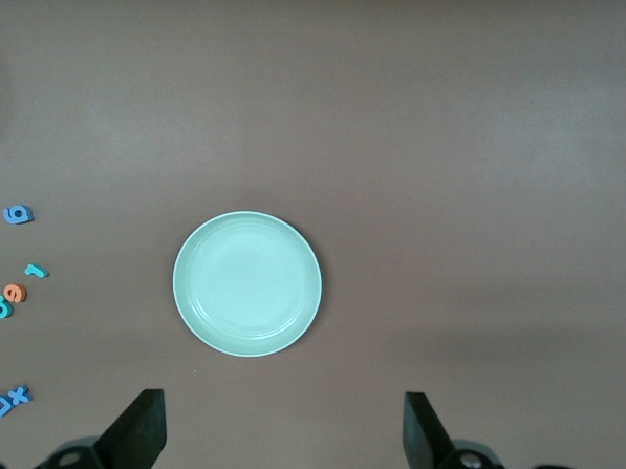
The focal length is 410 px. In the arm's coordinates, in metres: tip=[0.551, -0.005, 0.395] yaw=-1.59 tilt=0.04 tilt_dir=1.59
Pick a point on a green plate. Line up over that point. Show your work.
Green plate: at (245, 273)
Spot straight below the gripper: (314, 265)
Error right in the image ~ -0.096 m
Error up in the image ~ -0.014 m
Image right, in the arm's axes = (cos(yaw), sin(yaw)) = (cos(-1.59), sin(-1.59)) = (-0.019, -1.000)
Image up, in the arm's axes = (-sin(yaw), cos(yaw)) = (1.000, -0.019)
Move = error right * image right + error up * image up = -0.096 * (-0.019, -1.000) + (-0.014) * (1.000, -0.019) = (-0.012, 0.096) m
Goal = tip + move = (0.551, -0.005) + (-0.012, 0.096) = (0.539, 0.091) m
Distance to move = sqrt((-0.012)**2 + 0.096**2) = 0.097 m
Lined up before moving (within 0.02 m)? 0.097 >= 0.02, so no
